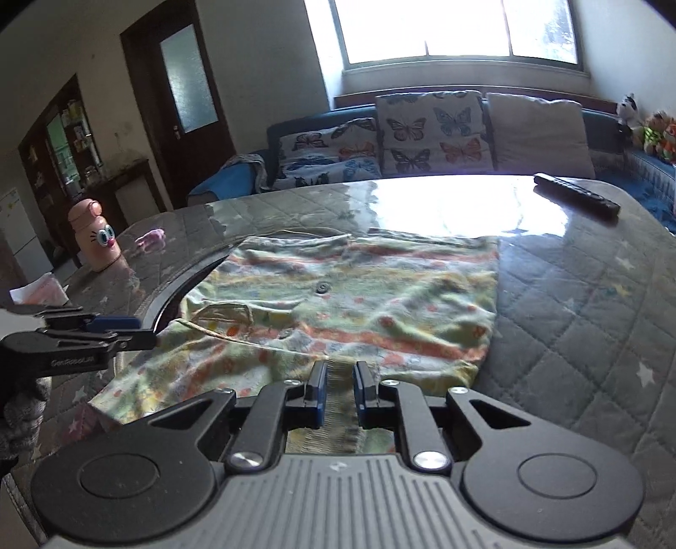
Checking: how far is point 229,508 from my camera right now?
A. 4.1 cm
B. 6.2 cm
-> A. 4.1 cm
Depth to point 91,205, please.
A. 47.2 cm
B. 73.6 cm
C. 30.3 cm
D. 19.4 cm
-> A. 47.2 cm
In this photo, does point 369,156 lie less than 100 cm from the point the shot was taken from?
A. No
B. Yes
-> A. No
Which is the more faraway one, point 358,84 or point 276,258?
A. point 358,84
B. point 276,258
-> A. point 358,84
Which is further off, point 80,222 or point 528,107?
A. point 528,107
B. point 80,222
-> A. point 528,107
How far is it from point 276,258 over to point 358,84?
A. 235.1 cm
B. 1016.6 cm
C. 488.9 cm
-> A. 235.1 cm
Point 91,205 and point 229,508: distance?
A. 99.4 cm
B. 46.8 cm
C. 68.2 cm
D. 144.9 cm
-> C. 68.2 cm
